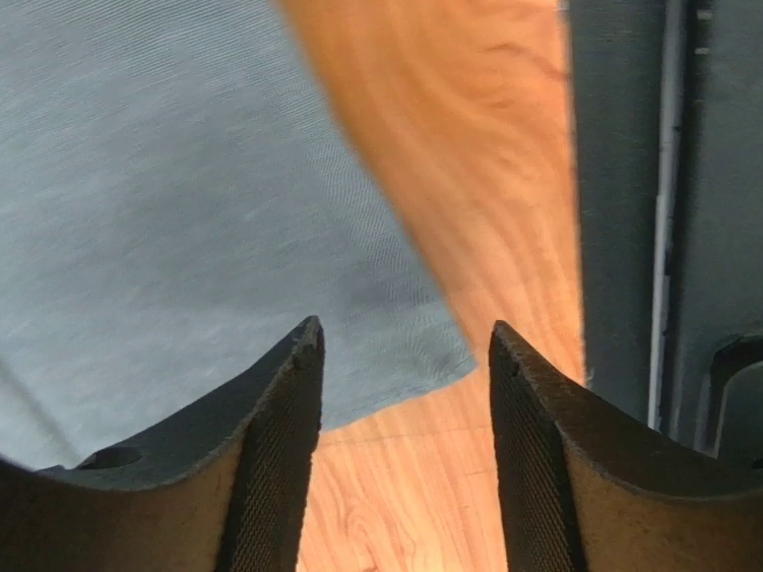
Straight-line range from the fingertips to the grey cloth at (68,204): 8 cm.
